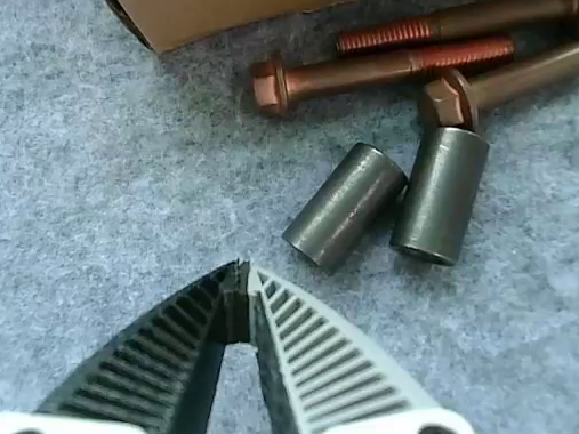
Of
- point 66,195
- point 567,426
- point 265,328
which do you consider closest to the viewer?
point 265,328

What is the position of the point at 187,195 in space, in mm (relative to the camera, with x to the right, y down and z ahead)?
(-31, -6, 154)

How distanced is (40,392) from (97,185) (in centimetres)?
6.2

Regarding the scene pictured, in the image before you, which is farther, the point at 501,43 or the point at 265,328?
the point at 501,43

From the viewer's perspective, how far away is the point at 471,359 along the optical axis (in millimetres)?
139

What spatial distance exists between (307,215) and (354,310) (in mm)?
30

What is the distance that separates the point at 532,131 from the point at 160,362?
11.7cm

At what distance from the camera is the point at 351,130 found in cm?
15.2

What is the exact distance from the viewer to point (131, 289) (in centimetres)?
15.1

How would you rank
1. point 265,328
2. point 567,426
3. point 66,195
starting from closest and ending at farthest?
point 265,328
point 567,426
point 66,195

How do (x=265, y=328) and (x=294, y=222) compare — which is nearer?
(x=265, y=328)

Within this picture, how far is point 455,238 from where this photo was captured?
13.1 cm

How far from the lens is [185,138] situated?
15.7 cm

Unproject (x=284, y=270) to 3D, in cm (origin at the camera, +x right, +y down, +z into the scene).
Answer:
(-0.1, 1.5, 14.7)

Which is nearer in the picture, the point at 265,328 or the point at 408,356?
the point at 265,328

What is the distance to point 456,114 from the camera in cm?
13.6

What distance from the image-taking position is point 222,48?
0.160 meters

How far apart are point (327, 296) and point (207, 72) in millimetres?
78

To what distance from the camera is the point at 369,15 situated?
0.517 ft

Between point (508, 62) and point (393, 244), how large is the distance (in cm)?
6.3

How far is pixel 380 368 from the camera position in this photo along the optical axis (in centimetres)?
8.8

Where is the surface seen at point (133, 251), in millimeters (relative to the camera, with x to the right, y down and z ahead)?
(-47, 10, 153)

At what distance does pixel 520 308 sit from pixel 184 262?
9.3 cm
